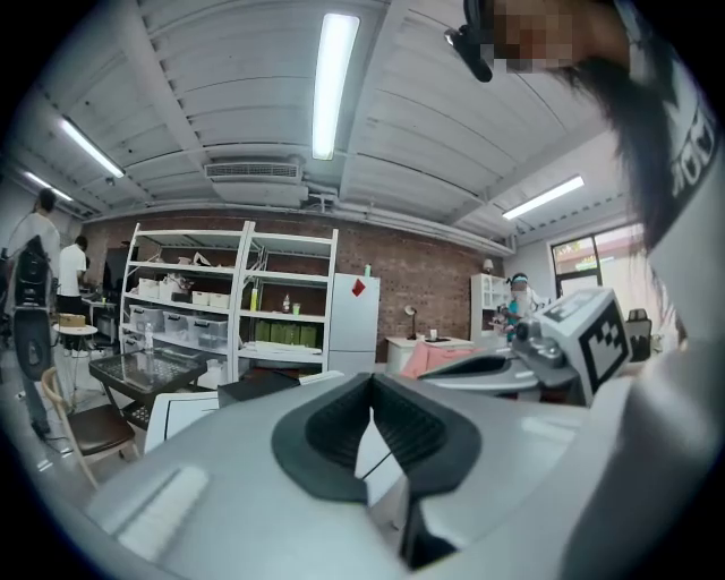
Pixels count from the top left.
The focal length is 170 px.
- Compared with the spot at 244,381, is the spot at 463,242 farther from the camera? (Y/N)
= Y
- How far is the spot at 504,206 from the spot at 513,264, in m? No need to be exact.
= 1.8
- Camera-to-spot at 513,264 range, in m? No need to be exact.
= 3.3
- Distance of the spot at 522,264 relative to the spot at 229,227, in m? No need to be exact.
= 5.9
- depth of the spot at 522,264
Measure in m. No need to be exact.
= 3.1
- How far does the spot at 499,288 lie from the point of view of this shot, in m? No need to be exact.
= 3.0
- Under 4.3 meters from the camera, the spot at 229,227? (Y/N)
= Y
